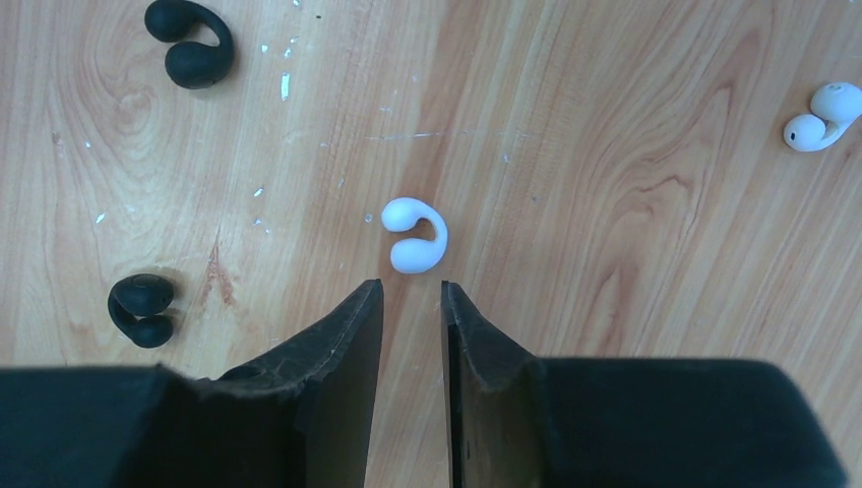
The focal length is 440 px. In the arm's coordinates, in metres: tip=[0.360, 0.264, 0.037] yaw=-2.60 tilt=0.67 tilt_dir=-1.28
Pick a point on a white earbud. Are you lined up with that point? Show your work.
White earbud: pixel (417, 253)
Going straight down, the gripper lands at: (401, 277)
Gap right in the image ≈ 0.005 m
Gap up in the image ≈ 0.011 m
Image right, in the arm's axes = (cos(yaw), sin(yaw)) = (cos(-2.60), sin(-2.60)) = (-0.857, -0.516)
Image up, in the arm's axes = (-sin(yaw), cos(yaw)) = (0.516, -0.857)
Move = gap right × image right + gap up × image up = 0.005 × (-0.857, -0.516) + 0.011 × (0.516, -0.857) = (0.001, -0.012) m
Goal = tip + move = (0.360, 0.264) + (0.001, -0.012) = (0.361, 0.252) m
Distance to move = √(0.001² + (-0.012)²) = 0.012 m
Lined up (within 0.02 m)? 0.012 < 0.02, so yes
